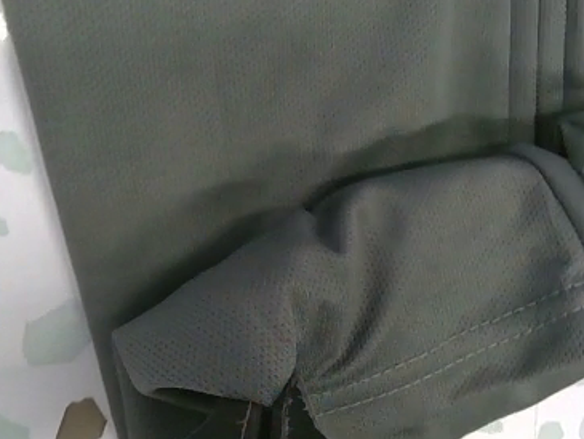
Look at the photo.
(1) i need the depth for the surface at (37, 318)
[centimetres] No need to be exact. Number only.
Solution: 15
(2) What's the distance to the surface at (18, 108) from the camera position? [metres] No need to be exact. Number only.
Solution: 0.14
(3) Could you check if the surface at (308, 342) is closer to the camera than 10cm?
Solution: No.
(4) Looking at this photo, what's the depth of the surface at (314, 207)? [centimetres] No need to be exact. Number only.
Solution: 17
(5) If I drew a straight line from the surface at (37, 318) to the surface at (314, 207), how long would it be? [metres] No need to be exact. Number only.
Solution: 0.08
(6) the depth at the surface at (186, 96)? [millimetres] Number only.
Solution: 157
